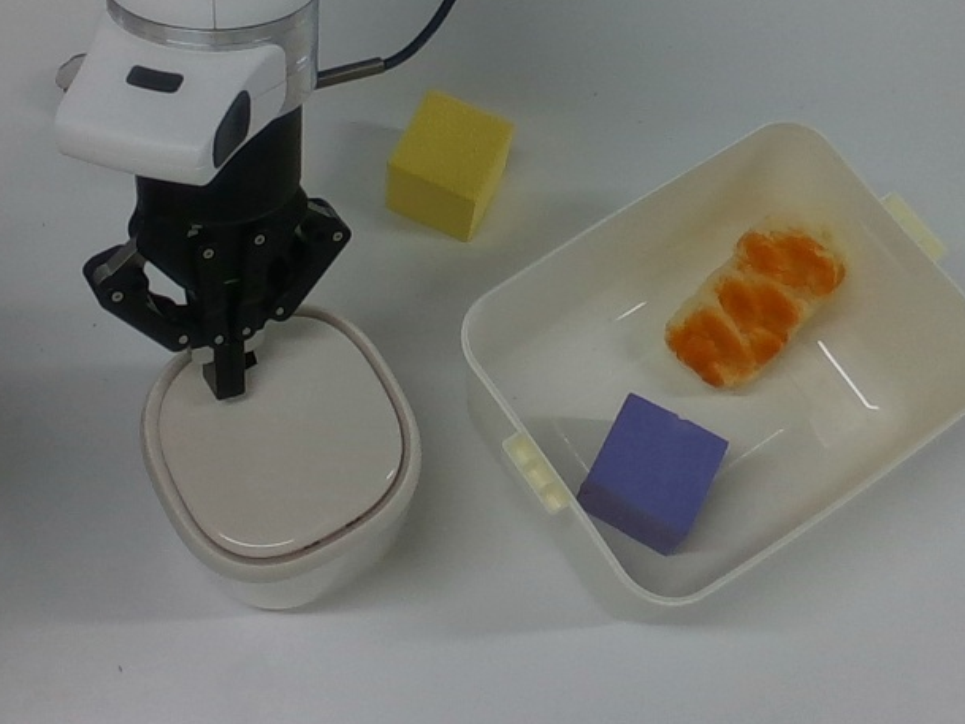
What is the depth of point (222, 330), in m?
0.680
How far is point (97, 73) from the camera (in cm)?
54.8
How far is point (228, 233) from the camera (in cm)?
64.8
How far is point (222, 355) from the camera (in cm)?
69.1
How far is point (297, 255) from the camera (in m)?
0.688
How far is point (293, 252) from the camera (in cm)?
68.9
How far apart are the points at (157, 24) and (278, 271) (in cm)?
18.9
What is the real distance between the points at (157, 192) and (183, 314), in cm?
8.9
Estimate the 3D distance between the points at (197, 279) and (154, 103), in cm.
13.1
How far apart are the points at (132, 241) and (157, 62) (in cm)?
11.3
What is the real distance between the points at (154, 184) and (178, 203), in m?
0.014
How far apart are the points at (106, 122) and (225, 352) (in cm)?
19.0
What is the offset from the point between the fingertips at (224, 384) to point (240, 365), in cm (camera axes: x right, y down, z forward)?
1.0, -1.2, -1.8
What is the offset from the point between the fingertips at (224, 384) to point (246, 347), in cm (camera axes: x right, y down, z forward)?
1.3, -2.0, -1.7
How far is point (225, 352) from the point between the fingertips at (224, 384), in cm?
3.4
